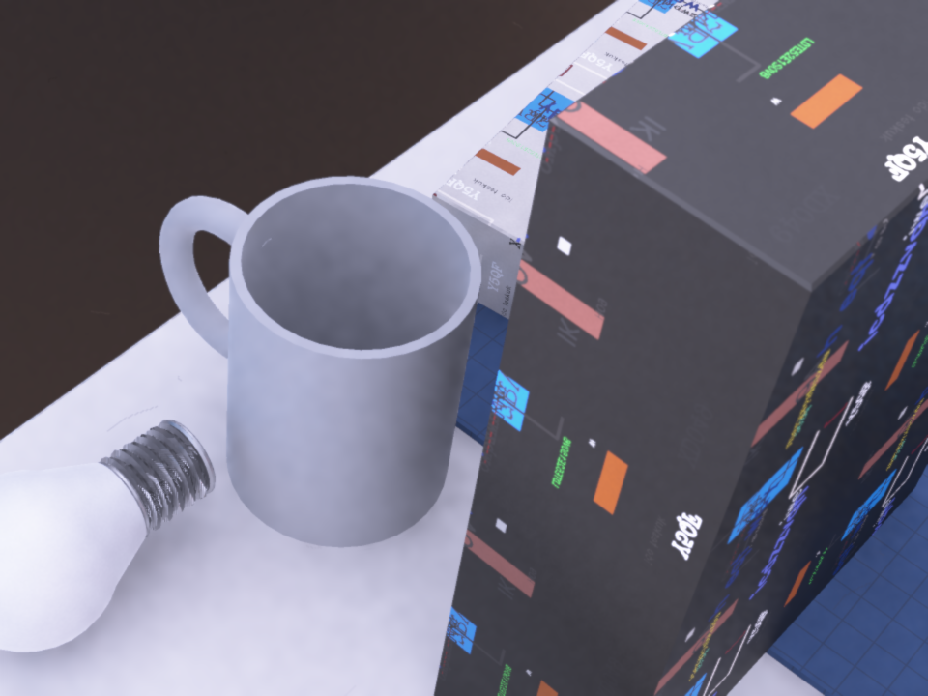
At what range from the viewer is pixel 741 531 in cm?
37.3

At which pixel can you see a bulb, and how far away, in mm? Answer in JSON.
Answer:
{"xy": [87, 531], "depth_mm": 458}

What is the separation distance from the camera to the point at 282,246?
19.73 inches

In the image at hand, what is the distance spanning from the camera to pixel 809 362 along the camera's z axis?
33.0cm

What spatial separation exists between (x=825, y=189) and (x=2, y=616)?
0.250 m

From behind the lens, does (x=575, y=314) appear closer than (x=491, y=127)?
Yes

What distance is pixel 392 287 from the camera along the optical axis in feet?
1.714

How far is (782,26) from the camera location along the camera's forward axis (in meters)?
0.348

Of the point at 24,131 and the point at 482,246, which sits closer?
the point at 482,246

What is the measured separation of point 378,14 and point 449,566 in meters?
0.618

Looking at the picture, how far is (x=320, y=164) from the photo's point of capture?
1.115 m

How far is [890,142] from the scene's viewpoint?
0.328m

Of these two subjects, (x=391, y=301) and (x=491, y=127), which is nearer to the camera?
(x=391, y=301)

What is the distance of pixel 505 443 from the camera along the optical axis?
1.279ft

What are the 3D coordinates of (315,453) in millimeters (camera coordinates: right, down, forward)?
(-42, 30, 482)

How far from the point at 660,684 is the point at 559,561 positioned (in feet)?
0.124

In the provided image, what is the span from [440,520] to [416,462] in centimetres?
3.6

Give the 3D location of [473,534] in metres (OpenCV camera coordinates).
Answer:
(0.002, 0.046, 0.421)
